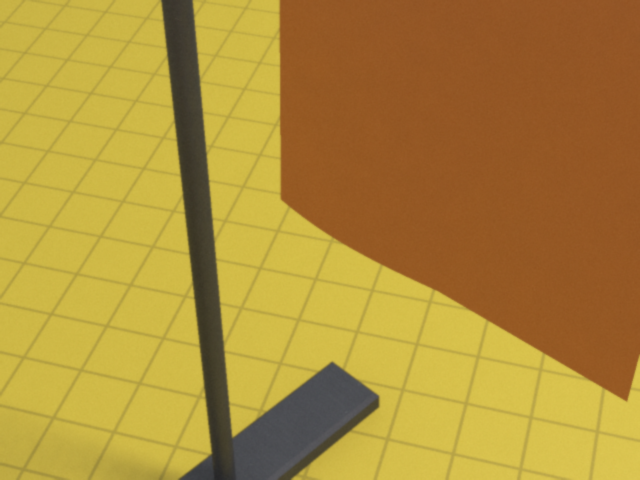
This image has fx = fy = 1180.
**Question:** What depth would a depth sensor at the camera report for the spot at pixel <187, 149>, in m? Number only.
**Answer:** 0.374

**Question:** Camera distance of the spot at pixel <328, 375>, in m? Number only.
**Answer:** 0.539

**Question:** What's the depth to the spot at pixel <335, 216>, in m? Number only.
**Answer:** 0.312

**Question:** Can you measure the spot at pixel <285, 393> to the spot at pixel <229, 440>, in m? Number only.
**Answer:** 0.075

